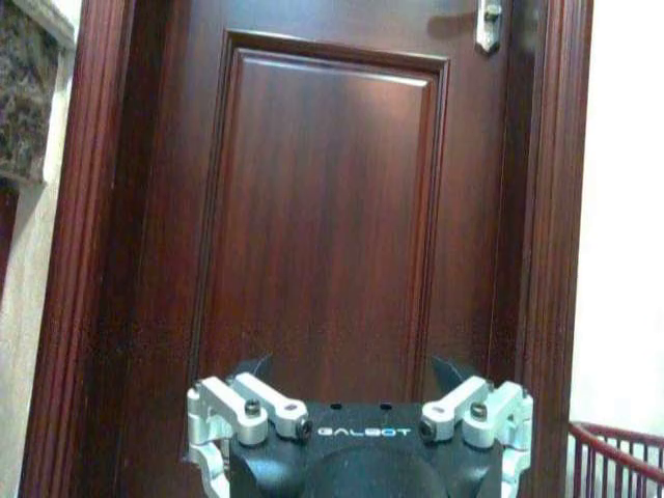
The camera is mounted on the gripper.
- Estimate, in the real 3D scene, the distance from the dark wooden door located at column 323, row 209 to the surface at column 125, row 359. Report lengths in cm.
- About 42.8 centimeters.
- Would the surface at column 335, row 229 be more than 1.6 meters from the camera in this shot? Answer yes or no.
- No.
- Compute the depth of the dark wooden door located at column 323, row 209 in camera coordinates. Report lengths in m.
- 0.660 meters.
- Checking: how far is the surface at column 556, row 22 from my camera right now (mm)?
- Maybe 555 millimeters.
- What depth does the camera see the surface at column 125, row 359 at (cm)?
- About 62.4 centimeters.
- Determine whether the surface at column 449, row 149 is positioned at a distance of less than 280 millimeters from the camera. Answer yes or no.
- No.
